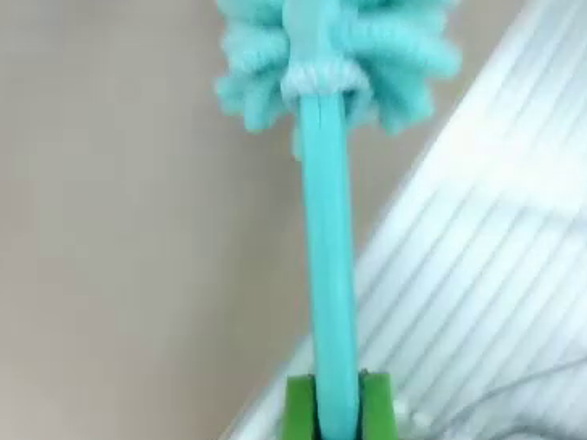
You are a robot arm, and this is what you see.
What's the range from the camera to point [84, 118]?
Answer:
14.6 in from the camera.
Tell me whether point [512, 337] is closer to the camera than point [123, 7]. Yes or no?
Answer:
no
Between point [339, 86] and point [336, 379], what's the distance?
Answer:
Looks like 2.5 in.
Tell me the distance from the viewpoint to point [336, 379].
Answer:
5.1 in, roughly.
